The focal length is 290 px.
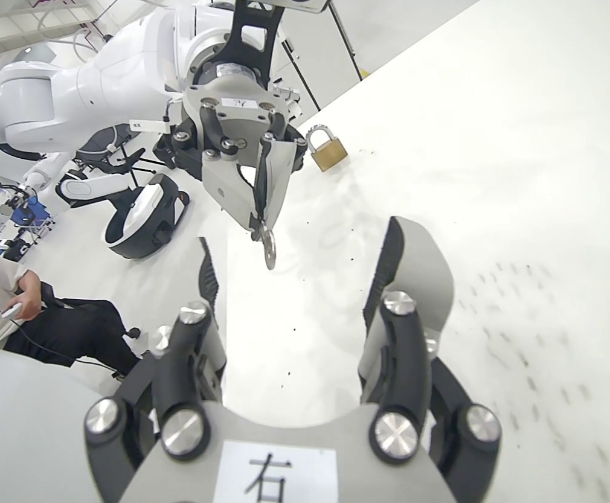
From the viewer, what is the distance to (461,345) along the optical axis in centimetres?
20.3

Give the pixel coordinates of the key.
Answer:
(268, 246)

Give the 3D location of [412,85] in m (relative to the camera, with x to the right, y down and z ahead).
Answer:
(0.163, -0.250, 0.427)

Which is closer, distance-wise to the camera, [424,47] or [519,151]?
[519,151]

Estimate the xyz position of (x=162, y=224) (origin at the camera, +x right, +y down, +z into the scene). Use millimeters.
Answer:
(-1170, -236, 2319)

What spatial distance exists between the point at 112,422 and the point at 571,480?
20.4cm

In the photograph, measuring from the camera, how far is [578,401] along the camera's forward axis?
156 millimetres

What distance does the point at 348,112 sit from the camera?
0.485m

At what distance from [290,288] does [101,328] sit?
1.281 m

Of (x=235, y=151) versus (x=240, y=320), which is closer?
(x=235, y=151)

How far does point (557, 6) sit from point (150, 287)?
2336mm

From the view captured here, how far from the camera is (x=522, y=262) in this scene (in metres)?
0.212

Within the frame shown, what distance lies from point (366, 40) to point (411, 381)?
11.000ft

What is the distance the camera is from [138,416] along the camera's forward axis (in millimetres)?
68

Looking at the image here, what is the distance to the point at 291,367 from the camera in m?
0.268

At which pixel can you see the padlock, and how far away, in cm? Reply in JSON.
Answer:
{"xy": [325, 147], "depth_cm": 40.0}

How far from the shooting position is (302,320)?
29.2 cm

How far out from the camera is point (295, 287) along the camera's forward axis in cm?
32.2

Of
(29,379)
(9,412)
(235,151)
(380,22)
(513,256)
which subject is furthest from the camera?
(380,22)
